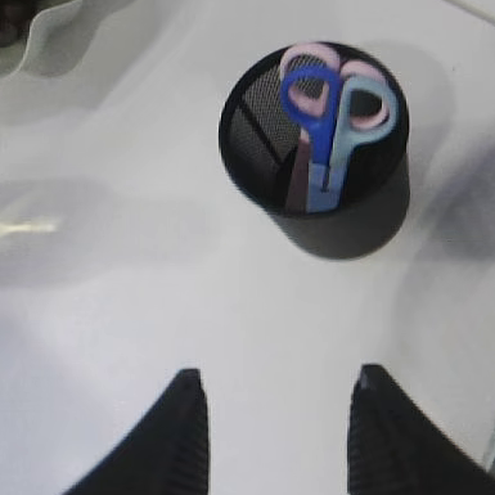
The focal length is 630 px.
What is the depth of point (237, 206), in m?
0.378
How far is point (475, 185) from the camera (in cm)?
34.8
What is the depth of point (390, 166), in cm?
26.9
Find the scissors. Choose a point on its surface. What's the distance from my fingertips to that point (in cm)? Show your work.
Where the fingertips would meet: at (274, 384), depth ~ 12.1 cm
Scissors: at (333, 134), depth ~ 27.9 cm
Forward = object depth - fingertip depth = 27.9 - 12.1 = 15.8 cm
Right of the fingertips ~ 2.5 cm
Down from the fingertips ~ -7.8 cm
Distance = sqrt(forward**2 + right**2 + down**2) = sqrt(15.8**2 + 2.5**2 + (-7.8)**2) = 17.8 cm
